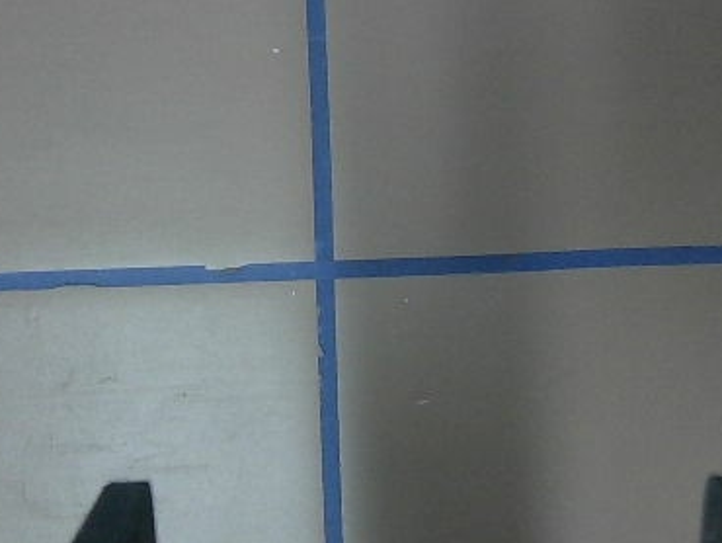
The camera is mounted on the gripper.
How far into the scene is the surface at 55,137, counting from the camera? 47.7 cm.
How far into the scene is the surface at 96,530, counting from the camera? 12.6 cm.
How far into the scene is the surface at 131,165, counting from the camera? 47.9 cm.
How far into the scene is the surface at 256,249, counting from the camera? 48.4 cm.
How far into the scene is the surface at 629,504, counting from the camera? 49.9 cm.
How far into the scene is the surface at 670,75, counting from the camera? 48.1 cm.
